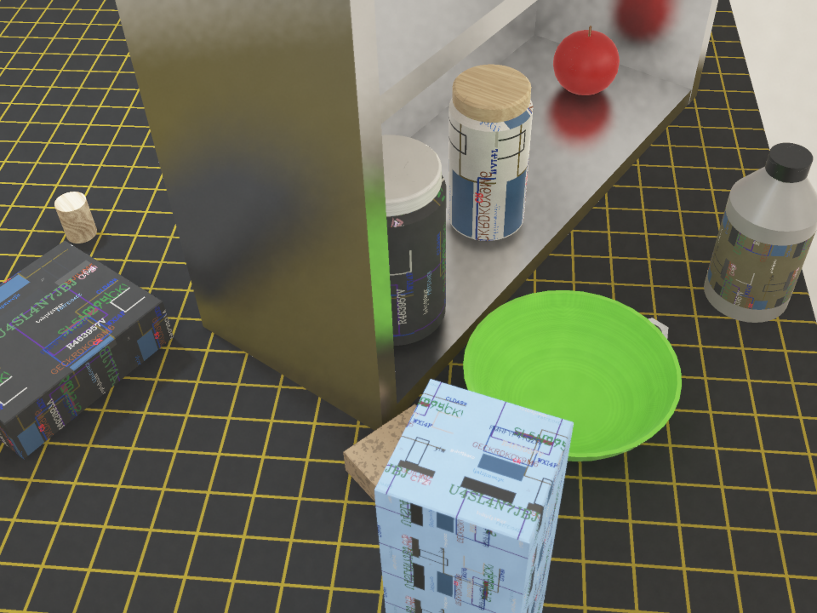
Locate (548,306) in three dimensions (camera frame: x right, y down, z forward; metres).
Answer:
(0.107, 0.000, 0.729)

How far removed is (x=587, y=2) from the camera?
3.168ft

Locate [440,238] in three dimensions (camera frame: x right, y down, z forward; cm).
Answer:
(2.2, -4.8, 67.0)

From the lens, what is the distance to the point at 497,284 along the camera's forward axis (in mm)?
771

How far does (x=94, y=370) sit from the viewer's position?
705 millimetres

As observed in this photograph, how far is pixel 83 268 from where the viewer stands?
760 mm

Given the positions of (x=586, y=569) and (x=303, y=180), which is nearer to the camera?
(x=303, y=180)

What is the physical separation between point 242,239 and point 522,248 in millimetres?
260

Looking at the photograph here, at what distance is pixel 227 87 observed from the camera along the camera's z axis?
0.546 metres

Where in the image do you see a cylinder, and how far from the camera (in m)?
(76, 217), 0.824 m

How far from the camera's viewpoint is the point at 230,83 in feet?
1.781

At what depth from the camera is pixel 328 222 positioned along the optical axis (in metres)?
0.567

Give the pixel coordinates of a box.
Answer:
(68, 341)

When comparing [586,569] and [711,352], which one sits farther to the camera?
[711,352]

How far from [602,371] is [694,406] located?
2.80 inches

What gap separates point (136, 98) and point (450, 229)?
0.398 m

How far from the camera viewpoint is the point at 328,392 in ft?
2.310

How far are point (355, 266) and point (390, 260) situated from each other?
80 millimetres

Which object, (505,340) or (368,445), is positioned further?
(505,340)
